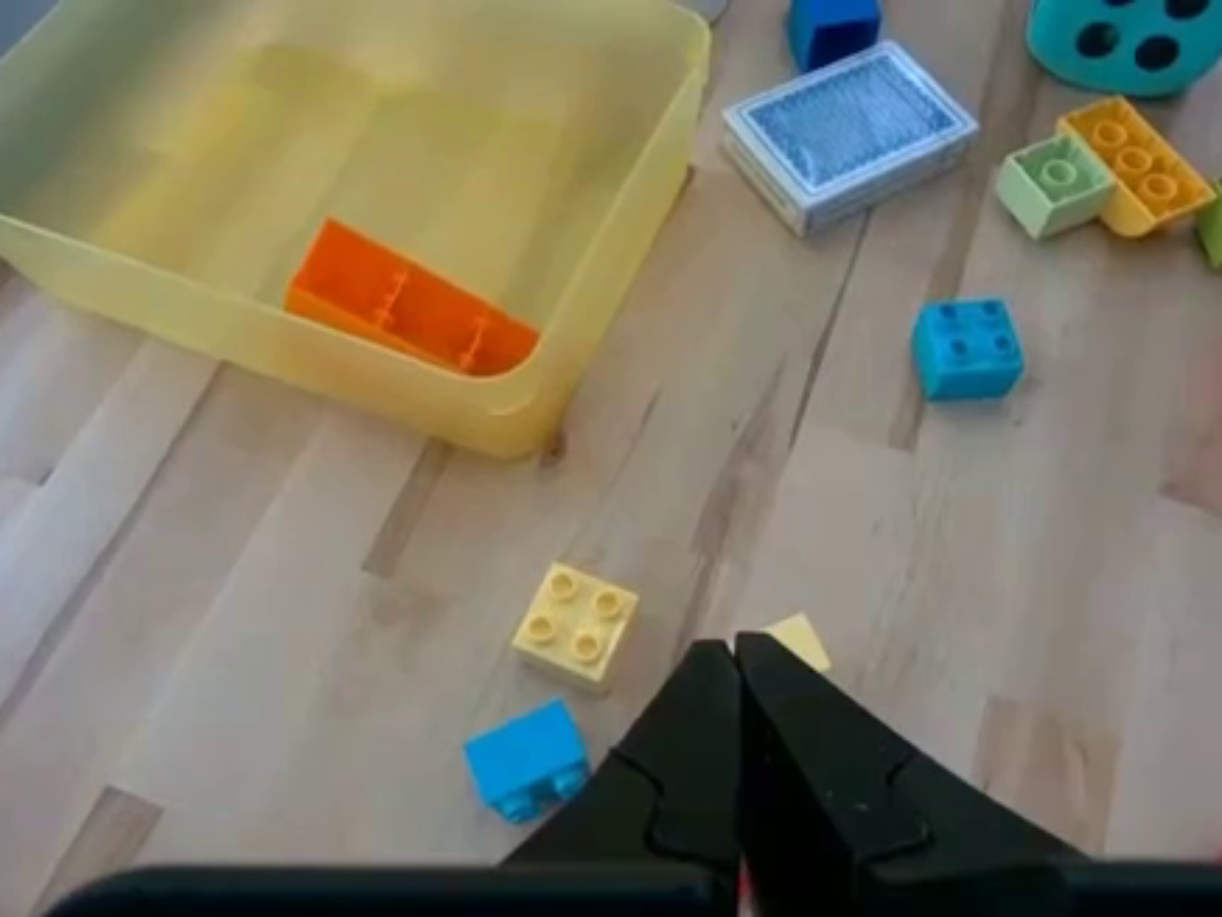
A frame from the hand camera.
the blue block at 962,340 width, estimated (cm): 3.7
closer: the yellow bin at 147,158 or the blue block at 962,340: blue block
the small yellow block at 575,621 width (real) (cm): 3.0
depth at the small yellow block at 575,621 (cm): 29.5
